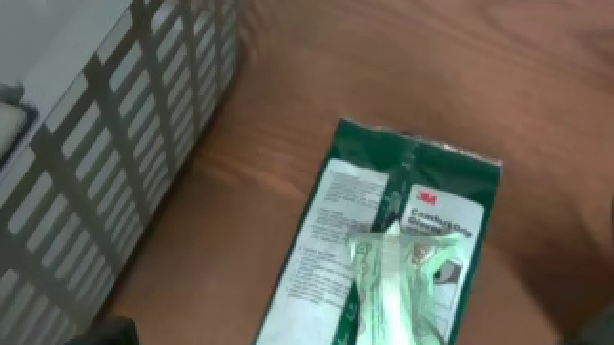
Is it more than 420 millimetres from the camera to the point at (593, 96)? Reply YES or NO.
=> YES
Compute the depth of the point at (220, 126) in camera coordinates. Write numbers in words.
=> five hundred twenty-four millimetres
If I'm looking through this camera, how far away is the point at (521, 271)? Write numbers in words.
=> four hundred seventy millimetres
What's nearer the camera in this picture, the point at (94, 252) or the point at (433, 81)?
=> the point at (94, 252)
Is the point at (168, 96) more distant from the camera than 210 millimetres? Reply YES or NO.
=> YES
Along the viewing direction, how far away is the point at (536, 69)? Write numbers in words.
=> five hundred fifty-five millimetres
